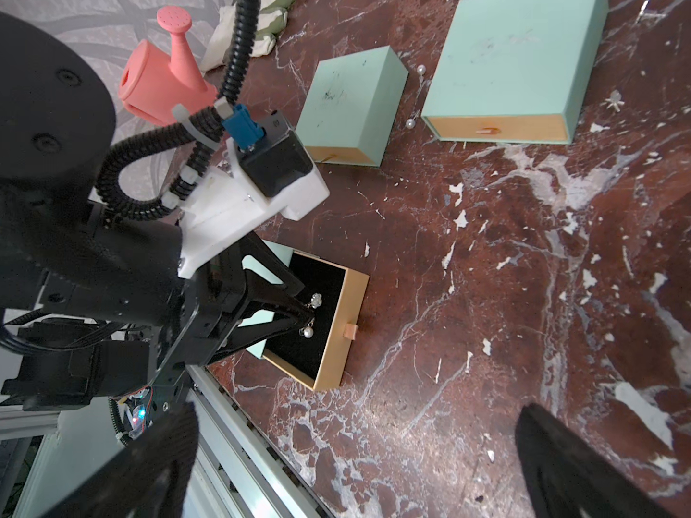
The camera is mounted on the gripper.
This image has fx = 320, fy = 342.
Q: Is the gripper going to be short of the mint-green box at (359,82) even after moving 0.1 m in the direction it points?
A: yes
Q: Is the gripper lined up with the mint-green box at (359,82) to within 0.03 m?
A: no
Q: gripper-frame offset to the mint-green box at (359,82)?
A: right: 0.003 m / up: 0.069 m / forward: 0.253 m
